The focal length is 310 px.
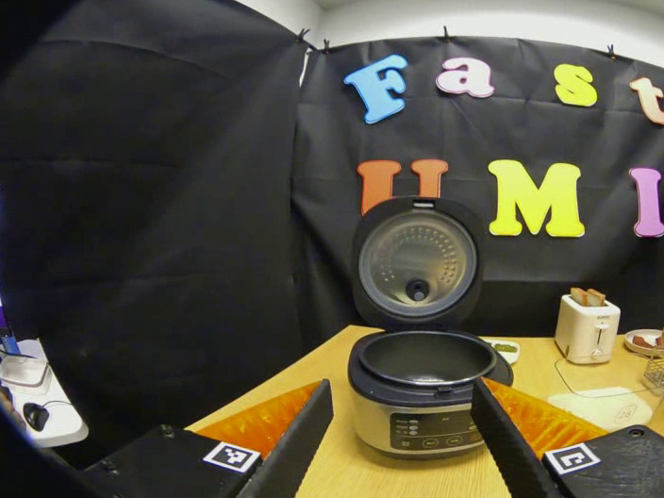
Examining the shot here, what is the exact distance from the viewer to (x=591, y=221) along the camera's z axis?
725mm

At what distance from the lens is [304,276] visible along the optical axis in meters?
1.128

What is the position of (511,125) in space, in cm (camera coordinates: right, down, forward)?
(60.7, -51.7, 84.6)

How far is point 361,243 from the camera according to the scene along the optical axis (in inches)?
18.31

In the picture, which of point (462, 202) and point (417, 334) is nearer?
point (417, 334)

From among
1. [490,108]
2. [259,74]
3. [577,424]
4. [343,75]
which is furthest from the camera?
[343,75]

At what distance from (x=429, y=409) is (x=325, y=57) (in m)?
1.498

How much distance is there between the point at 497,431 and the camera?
0.087 metres

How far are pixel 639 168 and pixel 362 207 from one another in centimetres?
108.2

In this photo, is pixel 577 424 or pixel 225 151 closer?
pixel 577 424

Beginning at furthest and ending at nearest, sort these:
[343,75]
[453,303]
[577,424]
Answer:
[343,75] → [453,303] → [577,424]

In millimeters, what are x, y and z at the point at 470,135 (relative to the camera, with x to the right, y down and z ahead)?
(463, -467, 909)

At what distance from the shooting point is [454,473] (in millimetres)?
257

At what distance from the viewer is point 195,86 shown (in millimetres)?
776

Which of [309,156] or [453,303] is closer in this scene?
[453,303]

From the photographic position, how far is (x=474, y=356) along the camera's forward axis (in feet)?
1.227

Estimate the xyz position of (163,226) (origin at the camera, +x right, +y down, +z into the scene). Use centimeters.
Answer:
(-50.0, -7.2, 77.2)

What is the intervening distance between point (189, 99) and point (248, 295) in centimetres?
75.6

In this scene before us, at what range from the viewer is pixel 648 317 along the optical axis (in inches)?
23.90

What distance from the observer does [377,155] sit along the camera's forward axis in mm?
1038

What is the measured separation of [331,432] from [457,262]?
0.375 m

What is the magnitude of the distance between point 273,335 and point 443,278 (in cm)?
76.2

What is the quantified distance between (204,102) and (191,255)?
0.549m
